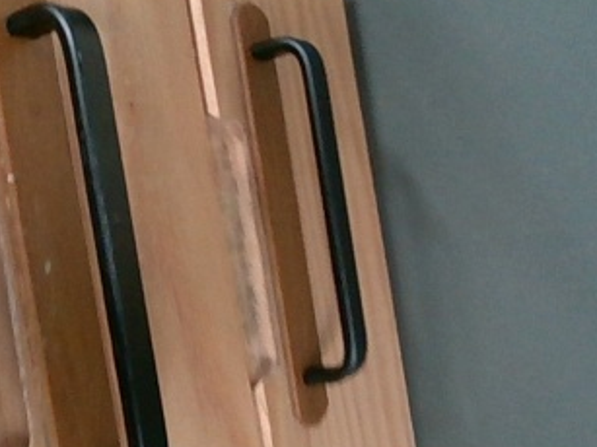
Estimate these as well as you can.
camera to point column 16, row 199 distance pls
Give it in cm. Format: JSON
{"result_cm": 23.0}
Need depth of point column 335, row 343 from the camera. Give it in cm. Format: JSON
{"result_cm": 38.6}
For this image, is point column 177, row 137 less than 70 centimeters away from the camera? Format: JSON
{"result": true}
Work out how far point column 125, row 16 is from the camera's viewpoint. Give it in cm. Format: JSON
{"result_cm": 29.6}
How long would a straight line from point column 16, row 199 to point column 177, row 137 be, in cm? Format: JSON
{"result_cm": 9.6}
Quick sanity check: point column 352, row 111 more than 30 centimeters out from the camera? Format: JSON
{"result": true}
